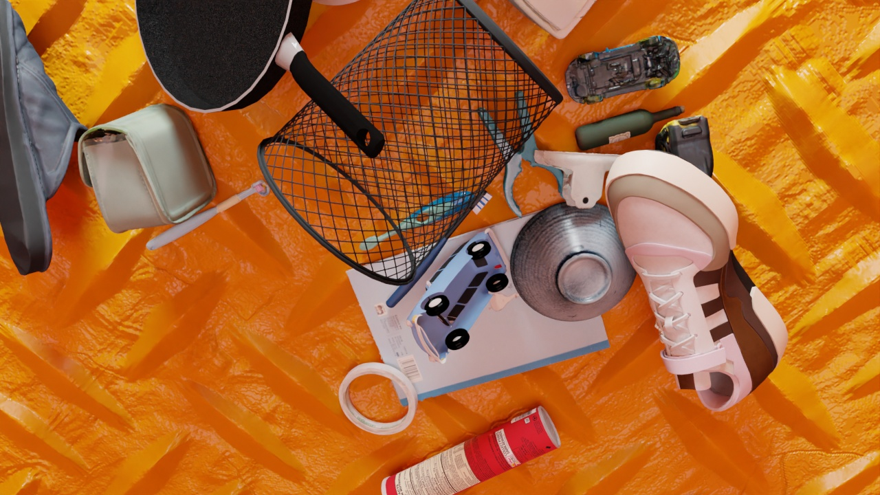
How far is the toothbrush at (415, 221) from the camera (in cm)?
67.1
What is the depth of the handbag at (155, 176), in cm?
61.1
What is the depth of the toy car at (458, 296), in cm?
62.4
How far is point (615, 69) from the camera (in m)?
0.585
